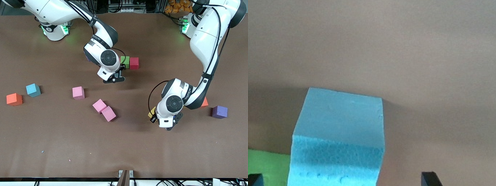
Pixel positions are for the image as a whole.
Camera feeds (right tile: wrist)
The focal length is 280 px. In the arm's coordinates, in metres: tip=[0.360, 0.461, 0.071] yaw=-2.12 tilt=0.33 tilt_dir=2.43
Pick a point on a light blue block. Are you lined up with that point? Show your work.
Light blue block: at (336, 149)
Going straight down, the gripper lands at: (345, 162)
Offset right in the image ≈ -0.005 m
Offset up in the image ≈ 0.011 m
Image right, in the arm's axes = (cos(yaw), sin(yaw)) = (cos(-2.12), sin(-2.12)) = (-0.522, -0.853)
Image up, in the arm's axes = (-sin(yaw), cos(yaw)) = (0.853, -0.522)
Move = offset right × image right + offset up × image up = -0.005 × (-0.522, -0.853) + 0.011 × (0.853, -0.522) = (0.012, -0.001) m
New position = tip + move = (0.360, 0.461) + (0.012, -0.001) = (0.372, 0.460) m
Distance to move = √(0.012² + (-0.001)²) = 0.012 m
Lined up (within 0.02 m)? 0.012 < 0.02, so yes
